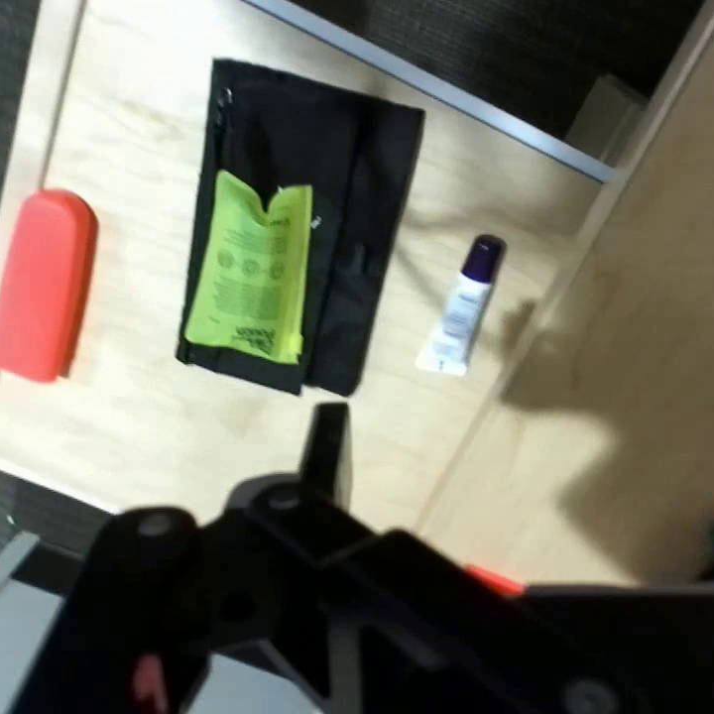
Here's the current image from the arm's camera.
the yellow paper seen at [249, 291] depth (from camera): 14.8 in.
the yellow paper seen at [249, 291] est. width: 2.0 in.
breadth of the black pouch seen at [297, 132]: 4.0 in.
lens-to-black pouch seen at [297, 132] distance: 13.9 in.
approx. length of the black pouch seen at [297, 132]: 6.3 in.
